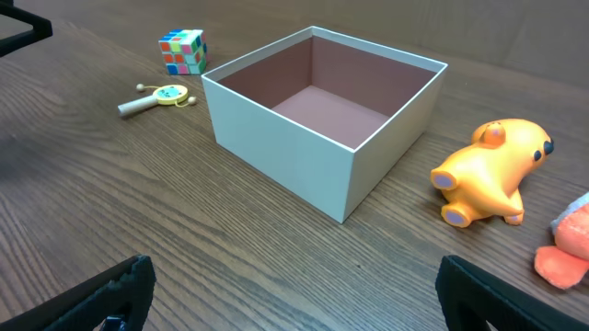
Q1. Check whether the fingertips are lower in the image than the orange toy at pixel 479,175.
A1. yes

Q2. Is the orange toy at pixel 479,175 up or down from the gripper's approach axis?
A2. down

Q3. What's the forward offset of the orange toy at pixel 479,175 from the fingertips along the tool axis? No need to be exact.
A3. 15 cm

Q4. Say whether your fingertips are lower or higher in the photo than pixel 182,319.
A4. higher

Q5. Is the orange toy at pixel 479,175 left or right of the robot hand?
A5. right

